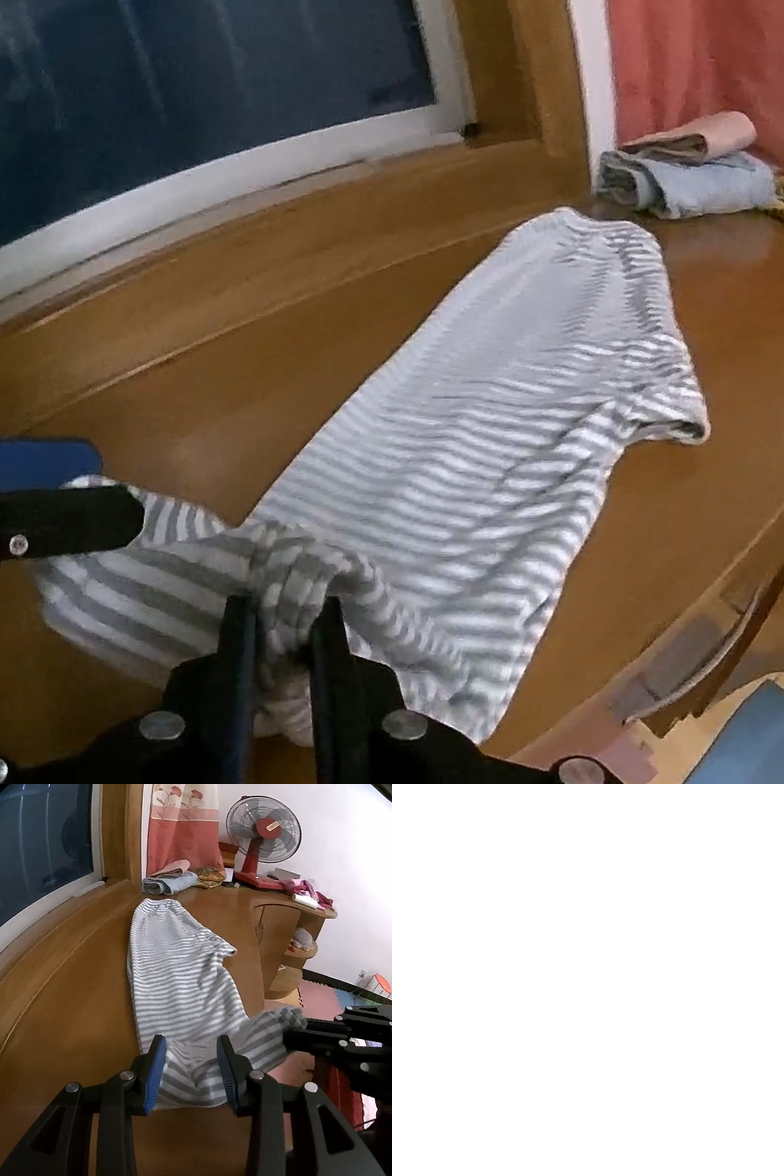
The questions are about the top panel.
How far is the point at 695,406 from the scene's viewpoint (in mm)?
290

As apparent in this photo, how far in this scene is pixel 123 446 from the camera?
37.0cm

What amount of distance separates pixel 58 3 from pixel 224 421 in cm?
44.6

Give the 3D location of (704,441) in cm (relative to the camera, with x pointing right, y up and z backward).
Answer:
(18.6, -2.3, -30.1)

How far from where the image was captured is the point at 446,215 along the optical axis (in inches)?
22.21

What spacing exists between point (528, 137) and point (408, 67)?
15.8cm

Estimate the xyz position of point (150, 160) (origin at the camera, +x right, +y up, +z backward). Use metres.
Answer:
(-0.232, 0.242, -0.509)

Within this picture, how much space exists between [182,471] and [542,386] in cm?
22.8

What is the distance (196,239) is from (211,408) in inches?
6.50

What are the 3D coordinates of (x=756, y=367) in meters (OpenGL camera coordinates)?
(0.267, 0.025, -0.352)

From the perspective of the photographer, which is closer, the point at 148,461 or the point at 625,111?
the point at 148,461

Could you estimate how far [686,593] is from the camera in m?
0.233

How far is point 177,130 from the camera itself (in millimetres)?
511

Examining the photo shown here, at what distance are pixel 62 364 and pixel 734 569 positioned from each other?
0.499m

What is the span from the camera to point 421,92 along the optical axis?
61.9 cm

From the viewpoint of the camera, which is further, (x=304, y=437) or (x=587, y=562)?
(x=304, y=437)

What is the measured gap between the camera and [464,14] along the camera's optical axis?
57.9 centimetres

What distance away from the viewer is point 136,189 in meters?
0.512

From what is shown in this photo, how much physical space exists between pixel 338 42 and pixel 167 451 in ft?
1.581

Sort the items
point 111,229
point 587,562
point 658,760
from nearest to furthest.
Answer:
point 587,562 < point 111,229 < point 658,760

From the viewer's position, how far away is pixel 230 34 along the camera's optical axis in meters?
0.491

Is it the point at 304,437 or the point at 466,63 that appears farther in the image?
the point at 466,63

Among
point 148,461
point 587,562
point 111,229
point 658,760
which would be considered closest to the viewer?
point 587,562
